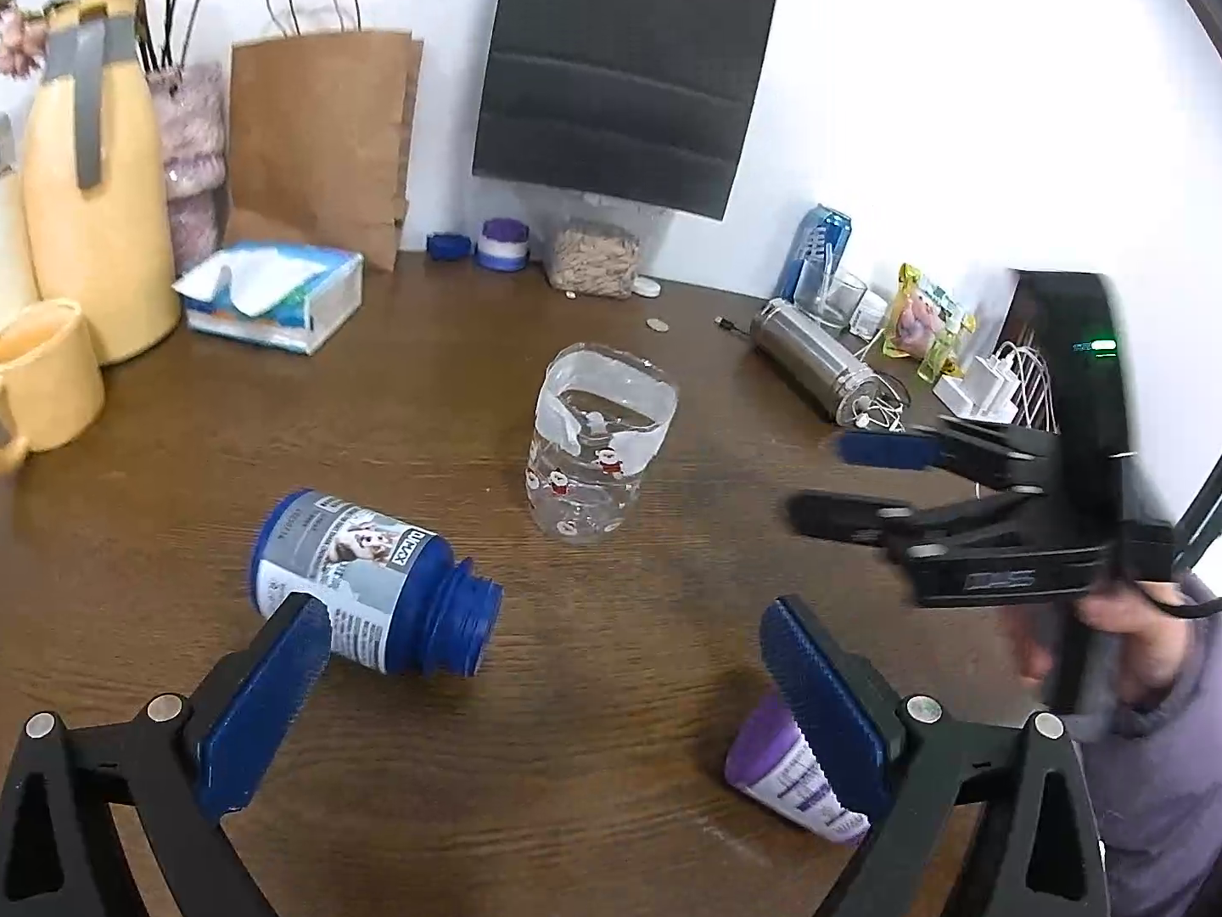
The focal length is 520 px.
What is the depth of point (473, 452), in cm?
33.2
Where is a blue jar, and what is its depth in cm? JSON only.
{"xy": [369, 577], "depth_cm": 17.8}
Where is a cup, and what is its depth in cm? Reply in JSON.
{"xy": [599, 441], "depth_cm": 23.5}
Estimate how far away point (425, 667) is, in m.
0.180
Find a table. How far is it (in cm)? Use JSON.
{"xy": [461, 756], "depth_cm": 18.8}
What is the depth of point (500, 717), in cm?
20.5
